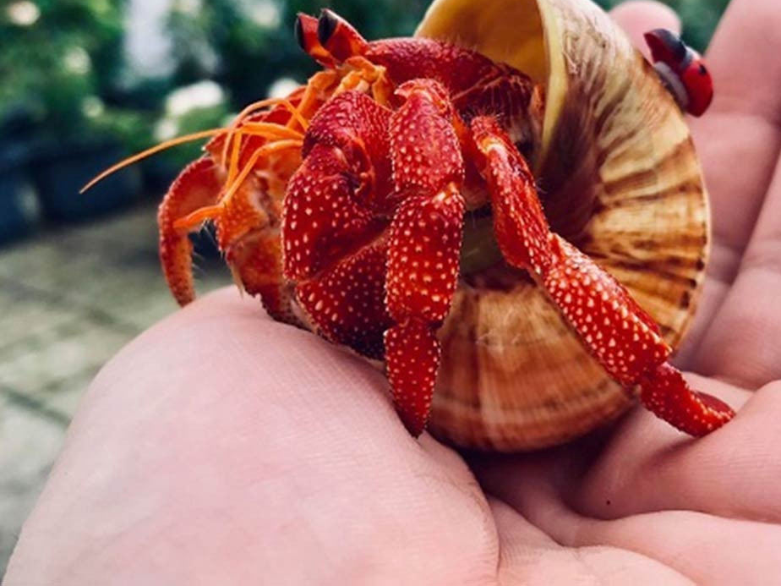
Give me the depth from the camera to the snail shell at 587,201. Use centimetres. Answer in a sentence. In this image, the depth of the snail shell at 587,201 is roughly 18.4 centimetres.
